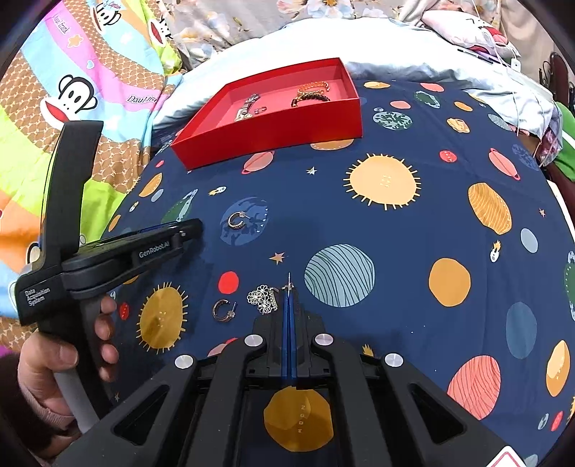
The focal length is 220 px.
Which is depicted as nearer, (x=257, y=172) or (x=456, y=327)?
(x=456, y=327)

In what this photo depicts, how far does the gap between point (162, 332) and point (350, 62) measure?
20.05 inches

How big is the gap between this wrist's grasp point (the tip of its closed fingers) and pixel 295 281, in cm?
3.0

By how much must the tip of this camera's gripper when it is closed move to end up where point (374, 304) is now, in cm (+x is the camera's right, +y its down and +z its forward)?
(5.4, 0.4, 0.3)

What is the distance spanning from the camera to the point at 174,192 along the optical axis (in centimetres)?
26.8

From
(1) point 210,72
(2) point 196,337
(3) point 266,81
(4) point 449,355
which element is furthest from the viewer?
(1) point 210,72

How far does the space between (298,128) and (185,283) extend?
194 millimetres

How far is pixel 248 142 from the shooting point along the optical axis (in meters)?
0.24

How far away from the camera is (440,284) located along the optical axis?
0.12 metres

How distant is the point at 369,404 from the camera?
0.152 feet

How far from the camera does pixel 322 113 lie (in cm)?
19.9

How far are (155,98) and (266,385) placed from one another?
75.9cm

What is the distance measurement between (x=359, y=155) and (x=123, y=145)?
553 mm

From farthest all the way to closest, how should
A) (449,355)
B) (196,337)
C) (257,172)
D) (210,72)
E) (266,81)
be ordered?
(210,72)
(266,81)
(257,172)
(196,337)
(449,355)

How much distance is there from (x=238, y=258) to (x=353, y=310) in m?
0.10

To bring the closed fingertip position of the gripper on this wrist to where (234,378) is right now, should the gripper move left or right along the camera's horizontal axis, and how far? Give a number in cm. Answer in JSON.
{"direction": "left", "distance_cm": 1.8}

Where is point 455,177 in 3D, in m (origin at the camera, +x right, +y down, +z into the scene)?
(0.158, -0.061, 0.161)

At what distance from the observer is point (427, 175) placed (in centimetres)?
17.1

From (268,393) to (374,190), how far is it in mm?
176

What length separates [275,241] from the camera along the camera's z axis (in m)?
0.18

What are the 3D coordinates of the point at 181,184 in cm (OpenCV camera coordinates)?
(-14.7, -7.8, 27.3)

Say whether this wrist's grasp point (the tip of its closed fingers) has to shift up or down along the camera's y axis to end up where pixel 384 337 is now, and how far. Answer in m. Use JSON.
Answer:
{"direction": "down", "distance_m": 0.022}

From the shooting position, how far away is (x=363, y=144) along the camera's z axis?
0.697 feet

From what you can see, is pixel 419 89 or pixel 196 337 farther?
pixel 419 89

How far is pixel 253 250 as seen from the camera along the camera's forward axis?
182 mm

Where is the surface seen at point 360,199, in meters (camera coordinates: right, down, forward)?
(0.059, -0.035, 0.177)

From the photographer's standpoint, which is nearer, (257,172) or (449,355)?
(449,355)
